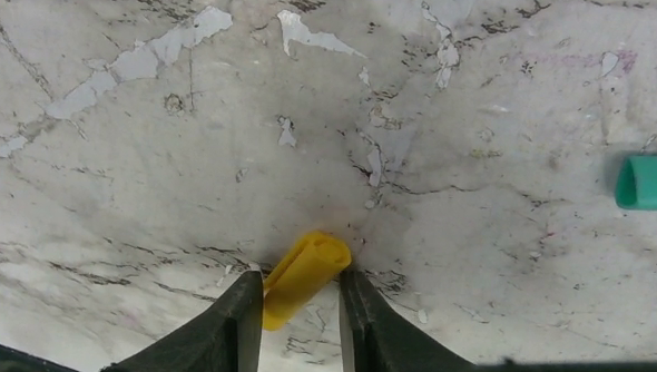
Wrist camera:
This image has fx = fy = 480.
I need to know: is point <635, 343> nearer the camera than point <339, 17> is? Write 1 for yes and 0 for no.
0

Compare point <227, 212> with point <501, 124>: which one is closer to the camera?
point <501, 124>

How far is point <124, 7> from where the picture was taken? Don't use digits.
five inches

Depth to point <633, 97>, please. Don't use digits.
four inches

camera to point <439, 163> distance pls
Don't use digits.
five inches

